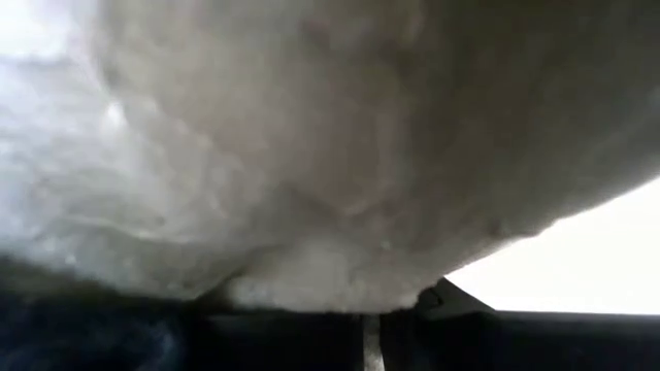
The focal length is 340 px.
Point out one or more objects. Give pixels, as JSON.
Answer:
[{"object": "white cloth", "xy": [310, 207]}]

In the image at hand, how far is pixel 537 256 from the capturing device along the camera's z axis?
0.121 metres

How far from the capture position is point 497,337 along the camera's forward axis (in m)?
0.035

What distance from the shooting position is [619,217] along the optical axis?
10.9cm

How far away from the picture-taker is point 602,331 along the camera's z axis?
3.4 cm

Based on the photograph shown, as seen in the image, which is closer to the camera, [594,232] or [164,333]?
[164,333]

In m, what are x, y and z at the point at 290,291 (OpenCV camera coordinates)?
(-0.008, 0.021, 0.066)

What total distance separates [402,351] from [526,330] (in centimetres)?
3.5

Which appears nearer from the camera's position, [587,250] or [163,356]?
[163,356]

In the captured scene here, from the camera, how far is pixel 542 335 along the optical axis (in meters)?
0.035

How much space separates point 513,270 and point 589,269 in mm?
24

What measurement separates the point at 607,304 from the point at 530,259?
29 mm

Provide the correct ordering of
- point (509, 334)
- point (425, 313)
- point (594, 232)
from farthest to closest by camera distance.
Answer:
point (594, 232) > point (425, 313) > point (509, 334)

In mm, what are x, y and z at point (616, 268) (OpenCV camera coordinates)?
(97, 28, 113)

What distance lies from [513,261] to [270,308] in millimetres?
100

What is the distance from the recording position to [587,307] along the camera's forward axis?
0.397 feet

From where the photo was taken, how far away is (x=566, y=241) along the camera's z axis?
11.7 cm

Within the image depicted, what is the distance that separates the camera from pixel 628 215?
108 millimetres
